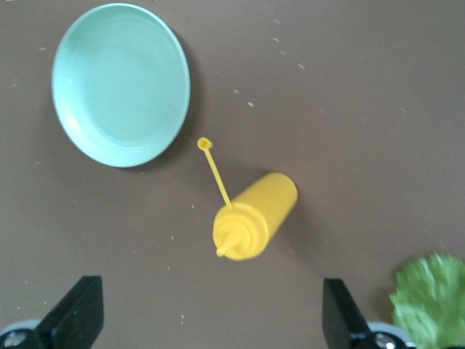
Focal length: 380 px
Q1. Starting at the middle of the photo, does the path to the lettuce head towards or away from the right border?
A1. towards

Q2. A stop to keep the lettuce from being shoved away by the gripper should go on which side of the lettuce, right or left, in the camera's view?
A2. right

